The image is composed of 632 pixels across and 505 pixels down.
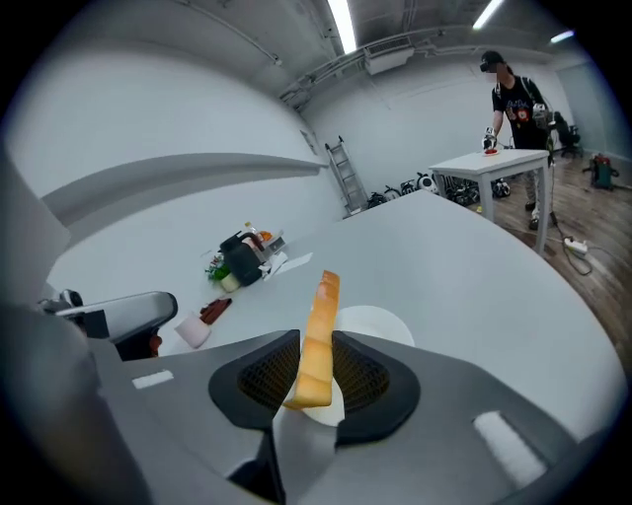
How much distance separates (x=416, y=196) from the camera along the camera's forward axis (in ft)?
1.810

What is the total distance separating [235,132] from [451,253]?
55.65 inches

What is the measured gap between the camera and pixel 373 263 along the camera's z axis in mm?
316

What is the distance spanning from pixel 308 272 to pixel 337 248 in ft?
0.435

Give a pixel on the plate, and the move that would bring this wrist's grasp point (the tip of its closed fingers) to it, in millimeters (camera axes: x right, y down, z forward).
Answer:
(384,323), offset (90, 30, 58)

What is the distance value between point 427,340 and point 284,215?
1.347 m

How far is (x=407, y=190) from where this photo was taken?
235.9 centimetres

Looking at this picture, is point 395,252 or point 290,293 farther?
point 290,293

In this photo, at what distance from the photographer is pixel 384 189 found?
2.873 metres

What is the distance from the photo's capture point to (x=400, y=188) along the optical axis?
2755mm

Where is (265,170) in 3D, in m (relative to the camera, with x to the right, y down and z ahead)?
(-0.489, -0.807, 1.272)

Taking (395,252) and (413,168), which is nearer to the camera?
(395,252)

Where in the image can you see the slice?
(319, 335)

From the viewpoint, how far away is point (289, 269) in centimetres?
53.7

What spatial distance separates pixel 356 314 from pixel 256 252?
571 millimetres

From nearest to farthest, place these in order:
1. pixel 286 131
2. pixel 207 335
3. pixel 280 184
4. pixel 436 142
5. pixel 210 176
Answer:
pixel 207 335, pixel 210 176, pixel 280 184, pixel 286 131, pixel 436 142

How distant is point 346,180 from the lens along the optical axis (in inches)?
118.60

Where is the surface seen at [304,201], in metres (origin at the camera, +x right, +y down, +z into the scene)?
(-0.145, -0.641, 1.740)

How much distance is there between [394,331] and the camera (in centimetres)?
14.8
